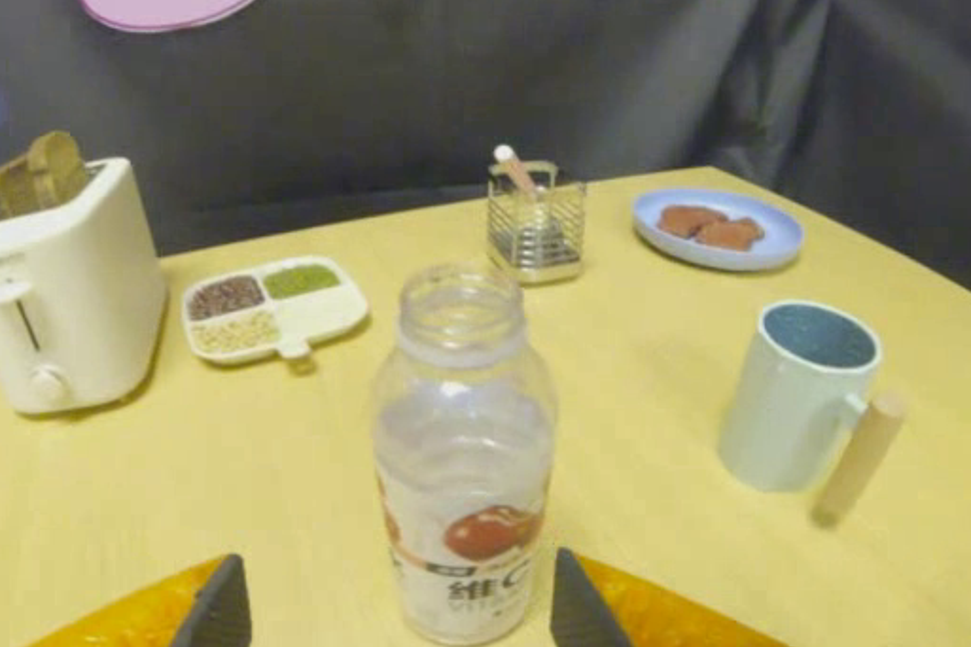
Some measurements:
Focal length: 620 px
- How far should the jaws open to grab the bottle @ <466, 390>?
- 5.7 cm.
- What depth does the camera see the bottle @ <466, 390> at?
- 18.3 cm.
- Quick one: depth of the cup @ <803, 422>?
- 29.5 cm.
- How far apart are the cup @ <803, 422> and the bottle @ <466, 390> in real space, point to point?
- 23.3 cm.
